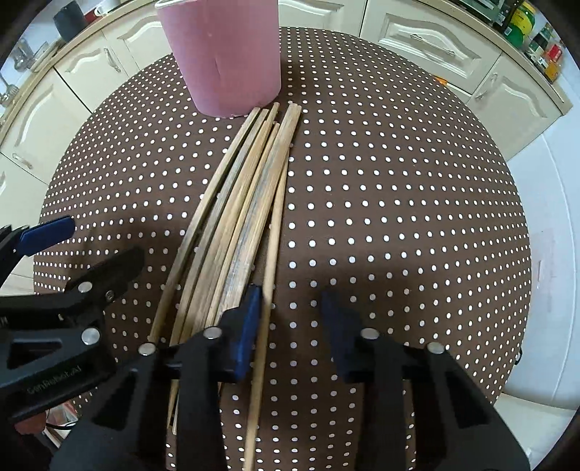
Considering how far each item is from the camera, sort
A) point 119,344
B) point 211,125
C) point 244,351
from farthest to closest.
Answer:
point 211,125 → point 119,344 → point 244,351

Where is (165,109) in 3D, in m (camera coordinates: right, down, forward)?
(-0.115, -0.118, 0.160)

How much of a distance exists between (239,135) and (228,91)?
0.115ft

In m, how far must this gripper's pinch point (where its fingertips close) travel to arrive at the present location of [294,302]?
0.008

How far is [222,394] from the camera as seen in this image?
0.348 ft

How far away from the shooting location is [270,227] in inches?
5.13

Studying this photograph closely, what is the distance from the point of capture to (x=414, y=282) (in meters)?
0.123

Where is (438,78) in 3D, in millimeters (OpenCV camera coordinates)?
(433, -459, 418)

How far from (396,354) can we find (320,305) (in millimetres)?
62

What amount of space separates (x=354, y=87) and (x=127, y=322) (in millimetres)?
265

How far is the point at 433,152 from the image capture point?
14.8 centimetres

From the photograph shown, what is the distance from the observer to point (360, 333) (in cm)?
7.6

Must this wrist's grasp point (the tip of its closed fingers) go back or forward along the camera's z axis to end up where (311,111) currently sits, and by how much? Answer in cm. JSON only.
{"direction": "forward", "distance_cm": 2.6}

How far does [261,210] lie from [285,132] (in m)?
0.060

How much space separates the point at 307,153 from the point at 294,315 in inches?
4.12

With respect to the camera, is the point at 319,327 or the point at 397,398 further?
the point at 319,327

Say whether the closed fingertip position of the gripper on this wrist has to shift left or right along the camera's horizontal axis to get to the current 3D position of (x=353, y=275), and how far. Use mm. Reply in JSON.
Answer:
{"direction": "right", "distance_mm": 36}

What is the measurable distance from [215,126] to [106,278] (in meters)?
0.133

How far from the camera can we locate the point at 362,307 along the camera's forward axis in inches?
4.75

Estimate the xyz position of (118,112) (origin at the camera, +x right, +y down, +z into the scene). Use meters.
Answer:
(-0.193, -0.139, 0.167)

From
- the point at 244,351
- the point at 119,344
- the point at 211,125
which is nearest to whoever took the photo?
the point at 244,351

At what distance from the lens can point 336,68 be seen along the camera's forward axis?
173mm

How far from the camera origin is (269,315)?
0.391 ft

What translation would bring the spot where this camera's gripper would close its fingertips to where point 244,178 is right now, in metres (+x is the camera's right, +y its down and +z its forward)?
(-0.029, -0.073, 0.007)

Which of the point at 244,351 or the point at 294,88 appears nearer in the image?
the point at 244,351

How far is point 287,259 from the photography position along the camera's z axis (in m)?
0.128
